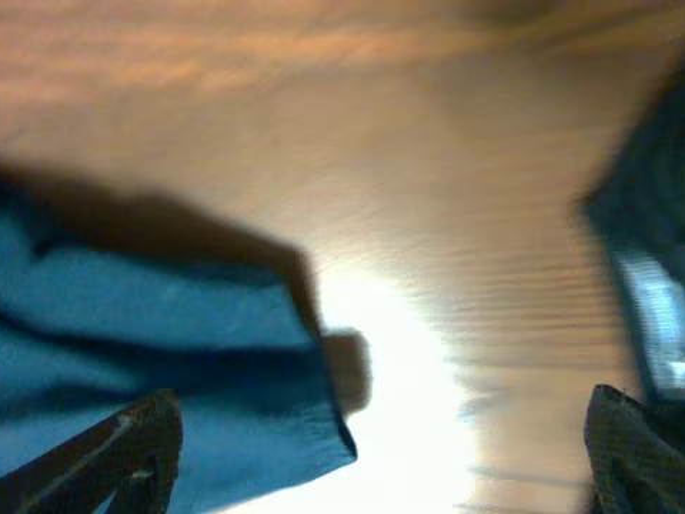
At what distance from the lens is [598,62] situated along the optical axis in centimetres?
21.2

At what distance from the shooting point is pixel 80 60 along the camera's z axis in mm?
265

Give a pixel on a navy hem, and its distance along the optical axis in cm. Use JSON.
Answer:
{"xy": [114, 343], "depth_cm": 27.8}

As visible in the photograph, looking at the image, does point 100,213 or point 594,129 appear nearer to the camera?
point 594,129

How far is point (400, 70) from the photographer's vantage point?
0.232 m

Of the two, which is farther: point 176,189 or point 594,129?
point 176,189

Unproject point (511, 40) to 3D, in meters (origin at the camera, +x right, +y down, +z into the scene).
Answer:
(0.083, -0.106, 0.219)

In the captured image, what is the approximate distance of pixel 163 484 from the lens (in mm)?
93

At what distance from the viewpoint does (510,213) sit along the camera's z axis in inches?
9.17

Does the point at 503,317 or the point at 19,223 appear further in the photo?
the point at 19,223

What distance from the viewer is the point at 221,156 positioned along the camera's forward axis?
0.259m

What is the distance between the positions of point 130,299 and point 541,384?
0.234 m

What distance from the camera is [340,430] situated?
0.255 meters

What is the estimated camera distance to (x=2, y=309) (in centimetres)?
28.5

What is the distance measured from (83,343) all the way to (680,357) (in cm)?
32.4

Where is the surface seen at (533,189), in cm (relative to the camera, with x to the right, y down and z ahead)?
(9.7, -3.5, 22.9)

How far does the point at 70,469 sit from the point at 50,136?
263mm

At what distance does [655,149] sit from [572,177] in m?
0.038
